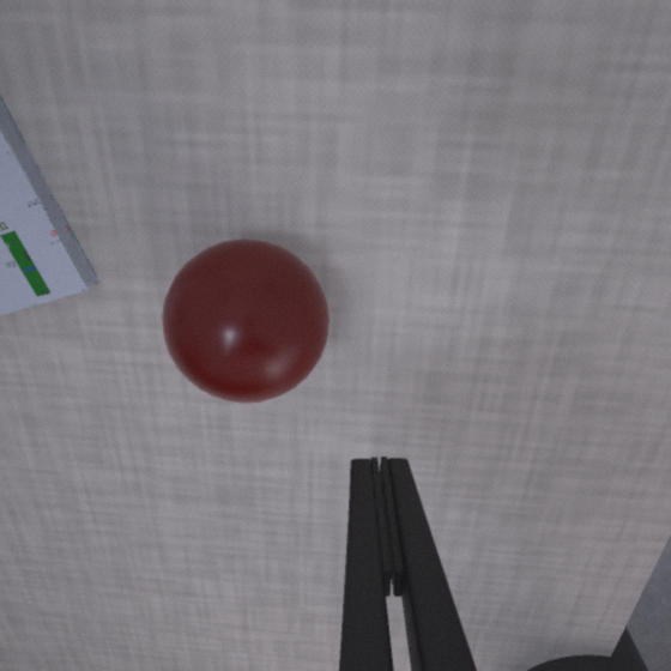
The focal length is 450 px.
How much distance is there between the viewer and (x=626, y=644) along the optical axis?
0.277 m

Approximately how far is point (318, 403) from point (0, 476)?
179mm

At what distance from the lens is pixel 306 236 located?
0.171m

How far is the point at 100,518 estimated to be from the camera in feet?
0.805

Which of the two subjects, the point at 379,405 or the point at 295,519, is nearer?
the point at 379,405

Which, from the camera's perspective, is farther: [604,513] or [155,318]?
[604,513]

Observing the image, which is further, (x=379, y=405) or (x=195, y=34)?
(x=379, y=405)

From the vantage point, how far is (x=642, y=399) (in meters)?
0.191

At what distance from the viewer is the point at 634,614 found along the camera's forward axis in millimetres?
1257

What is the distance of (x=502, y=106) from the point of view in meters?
0.148

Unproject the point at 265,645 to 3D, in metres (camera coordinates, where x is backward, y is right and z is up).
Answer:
(-0.284, -0.045, -0.198)

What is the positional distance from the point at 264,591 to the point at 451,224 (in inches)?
9.07

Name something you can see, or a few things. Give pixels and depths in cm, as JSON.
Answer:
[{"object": "ball", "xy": [246, 320], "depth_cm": 12.9}]

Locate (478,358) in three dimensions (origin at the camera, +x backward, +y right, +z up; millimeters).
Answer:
(-188, 60, -10)

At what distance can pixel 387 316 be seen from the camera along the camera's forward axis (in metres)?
0.183

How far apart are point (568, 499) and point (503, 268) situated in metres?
0.124

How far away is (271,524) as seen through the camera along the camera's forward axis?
0.238m

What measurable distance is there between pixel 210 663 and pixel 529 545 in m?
0.224
